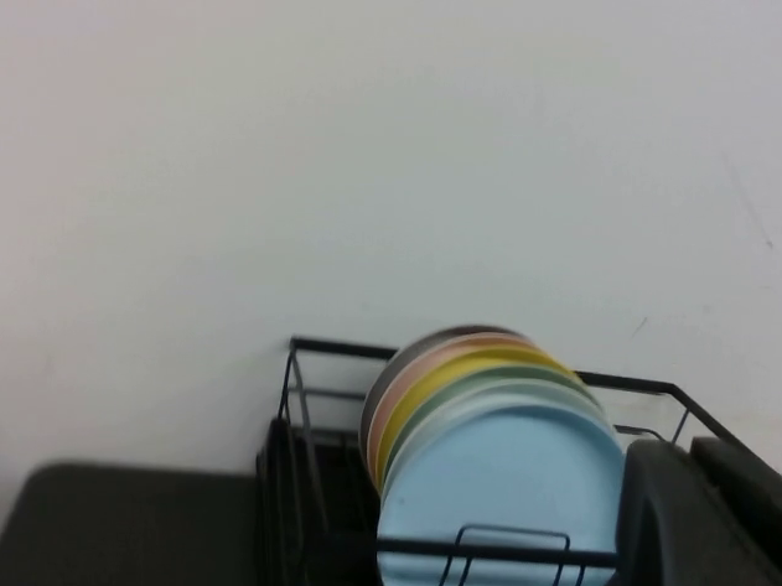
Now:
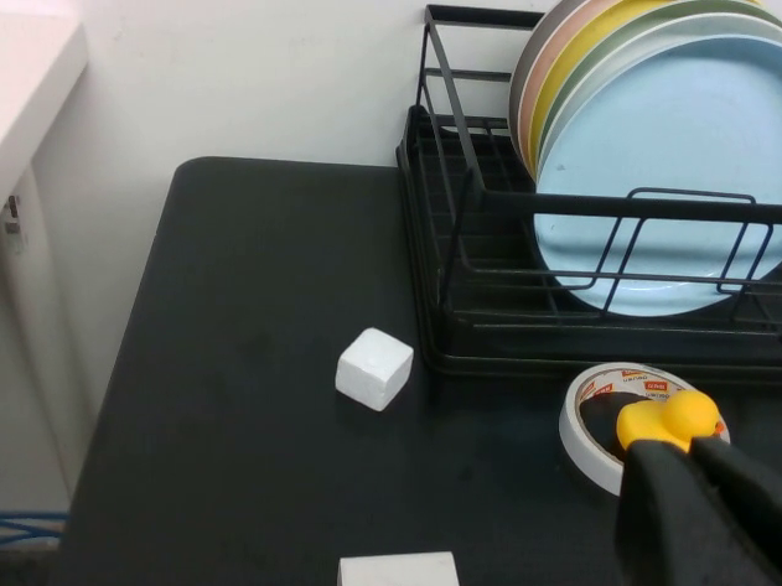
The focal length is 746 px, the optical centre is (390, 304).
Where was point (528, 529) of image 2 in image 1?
out of view
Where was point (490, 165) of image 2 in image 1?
[343, 478]
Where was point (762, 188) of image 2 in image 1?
[576, 526]
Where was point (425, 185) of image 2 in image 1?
[280, 500]
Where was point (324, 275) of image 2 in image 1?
out of view
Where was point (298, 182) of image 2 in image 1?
[154, 489]
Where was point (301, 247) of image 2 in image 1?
[148, 563]
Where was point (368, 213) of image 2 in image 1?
[222, 525]
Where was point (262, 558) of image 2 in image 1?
out of view
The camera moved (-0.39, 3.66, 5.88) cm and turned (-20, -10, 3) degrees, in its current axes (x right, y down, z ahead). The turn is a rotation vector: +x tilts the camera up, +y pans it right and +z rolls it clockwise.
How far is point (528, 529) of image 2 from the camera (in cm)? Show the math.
Match in image 1: out of view, so can't triangulate
Estimated depth ≈ 40.9 cm
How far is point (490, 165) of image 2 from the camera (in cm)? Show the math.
Match in image 1: (343, 478)
Lens distortion: small
Without the rotation = (343, 478) rotated by (20, 10, -3) degrees = (477, 213)
Parallax in y = 213 − 165 = 48 px
Pixels from centre = 213 − 304 = -91 px
Depth = (focal length × move down − pixels from centre × move ahead) ÷ parallax = (746 × 3.66 − (-91) × 5.88) ÷ 48 = (2730.36 − (-535.08)) ÷ 48 = 3265.44 ÷ 48 = 68.0 cm
